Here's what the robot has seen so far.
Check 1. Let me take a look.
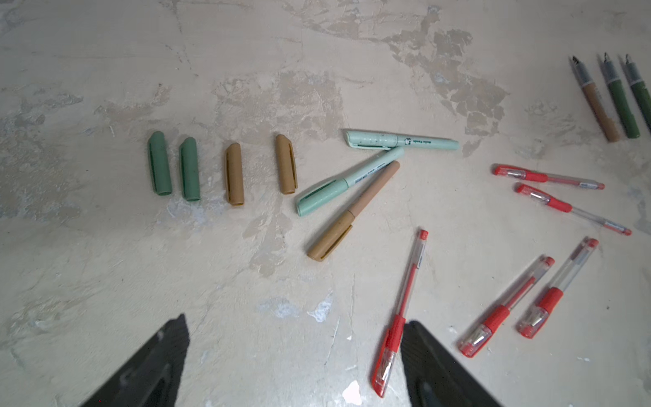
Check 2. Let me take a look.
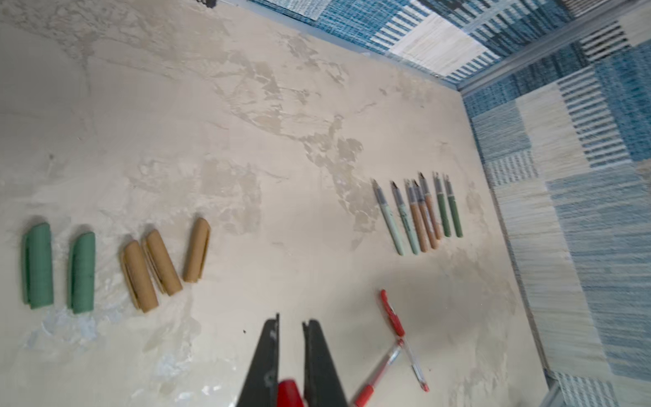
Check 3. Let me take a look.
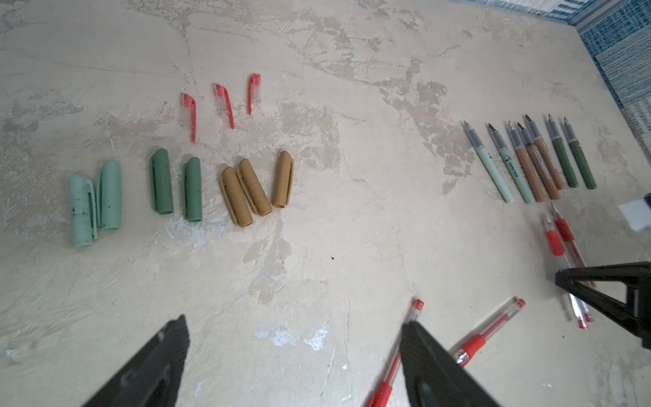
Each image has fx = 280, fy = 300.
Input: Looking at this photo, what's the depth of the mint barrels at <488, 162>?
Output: It's about 42.6 cm away.
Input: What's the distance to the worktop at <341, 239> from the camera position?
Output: About 30.9 cm.
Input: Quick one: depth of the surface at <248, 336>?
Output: 24.9 cm from the camera.
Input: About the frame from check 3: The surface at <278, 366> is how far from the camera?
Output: I'd estimate 25.5 cm.
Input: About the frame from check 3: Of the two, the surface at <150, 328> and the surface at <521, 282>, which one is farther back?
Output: The surface at <521, 282> is the farther one.
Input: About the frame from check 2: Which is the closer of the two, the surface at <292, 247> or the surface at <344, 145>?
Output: Closer: the surface at <292, 247>
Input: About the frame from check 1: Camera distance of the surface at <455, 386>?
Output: That's 7.1 cm.
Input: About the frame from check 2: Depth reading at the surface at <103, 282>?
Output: Approximately 22.0 cm.
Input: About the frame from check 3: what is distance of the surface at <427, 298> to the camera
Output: Approximately 33.4 cm.
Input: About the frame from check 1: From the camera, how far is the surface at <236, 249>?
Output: 25.9 cm from the camera.
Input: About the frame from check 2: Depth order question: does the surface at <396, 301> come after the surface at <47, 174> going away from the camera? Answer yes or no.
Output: Yes.
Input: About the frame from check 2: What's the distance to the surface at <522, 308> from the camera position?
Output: 74.6 cm from the camera.
